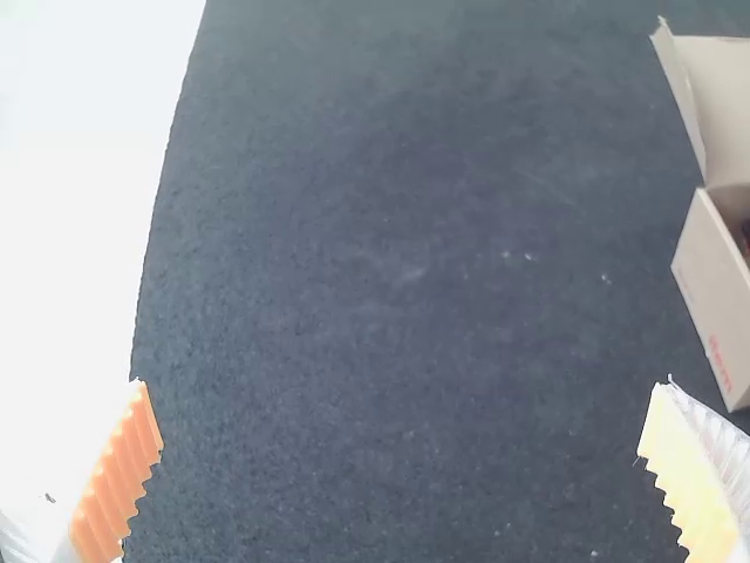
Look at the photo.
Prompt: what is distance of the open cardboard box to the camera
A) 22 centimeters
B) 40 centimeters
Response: B)

